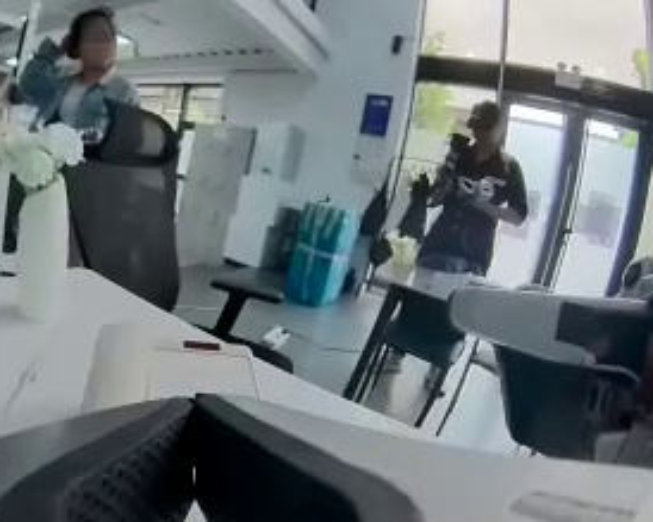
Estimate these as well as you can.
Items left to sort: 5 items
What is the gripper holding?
The gripper doesn't appear to be holding anything.
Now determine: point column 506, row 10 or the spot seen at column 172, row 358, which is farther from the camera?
My answer is point column 506, row 10.
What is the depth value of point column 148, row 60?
I'd say 4.50 m.
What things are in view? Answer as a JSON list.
["person", "office chair", "table", "vase", "flowers", "glass door", "blue sign"]
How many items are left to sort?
5 items
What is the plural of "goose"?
Geese
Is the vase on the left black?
No, the vase is white.
